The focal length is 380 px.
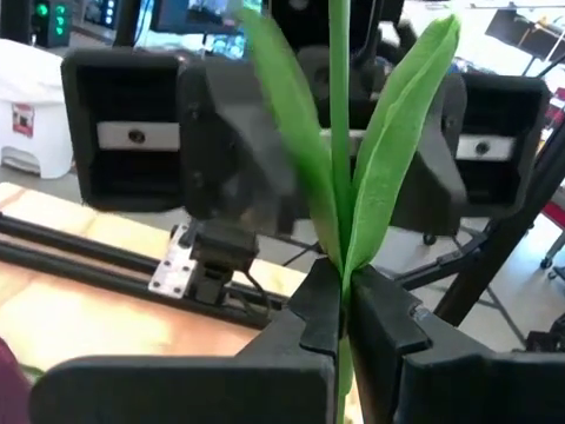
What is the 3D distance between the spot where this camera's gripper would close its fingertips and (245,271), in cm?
46.0

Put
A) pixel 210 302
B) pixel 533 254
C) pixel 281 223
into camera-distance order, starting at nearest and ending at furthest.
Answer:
pixel 281 223 < pixel 210 302 < pixel 533 254

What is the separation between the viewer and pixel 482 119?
0.16 metres

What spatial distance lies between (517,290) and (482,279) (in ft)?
10.28

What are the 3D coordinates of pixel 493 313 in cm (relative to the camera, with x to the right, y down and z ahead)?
(152.6, 73.5, 265.0)

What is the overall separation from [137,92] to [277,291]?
54.5 cm

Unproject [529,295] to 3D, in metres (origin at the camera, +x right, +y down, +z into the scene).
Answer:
(2.094, 0.704, 3.096)

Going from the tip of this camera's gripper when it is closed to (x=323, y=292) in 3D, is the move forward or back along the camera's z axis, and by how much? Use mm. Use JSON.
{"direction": "back", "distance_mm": 28}

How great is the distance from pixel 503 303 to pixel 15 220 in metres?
3.13

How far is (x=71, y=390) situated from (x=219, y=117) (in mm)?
109

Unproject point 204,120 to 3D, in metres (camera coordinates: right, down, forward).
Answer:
(-0.027, -0.032, 0.135)

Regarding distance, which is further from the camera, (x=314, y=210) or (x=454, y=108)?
(x=454, y=108)

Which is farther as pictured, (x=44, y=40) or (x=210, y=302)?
(x=44, y=40)

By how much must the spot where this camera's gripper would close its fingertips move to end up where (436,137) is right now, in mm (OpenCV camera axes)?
(29, -42, 0)

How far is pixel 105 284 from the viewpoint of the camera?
1.805 feet

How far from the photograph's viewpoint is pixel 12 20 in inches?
94.78

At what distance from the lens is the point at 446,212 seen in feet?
0.29

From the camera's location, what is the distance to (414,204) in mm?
104

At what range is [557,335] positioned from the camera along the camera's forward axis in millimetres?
620

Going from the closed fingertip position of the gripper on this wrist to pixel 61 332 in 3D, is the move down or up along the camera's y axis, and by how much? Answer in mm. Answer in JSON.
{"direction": "down", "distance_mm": 126}

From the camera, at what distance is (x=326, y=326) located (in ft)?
0.22

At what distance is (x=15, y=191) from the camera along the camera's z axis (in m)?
0.66

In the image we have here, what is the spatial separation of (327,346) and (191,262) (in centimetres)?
59.4

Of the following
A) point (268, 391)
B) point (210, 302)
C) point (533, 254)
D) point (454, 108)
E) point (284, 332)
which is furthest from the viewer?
point (533, 254)

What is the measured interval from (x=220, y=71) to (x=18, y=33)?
301.7 centimetres

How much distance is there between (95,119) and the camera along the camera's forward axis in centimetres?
14.8

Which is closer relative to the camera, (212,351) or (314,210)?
(314,210)
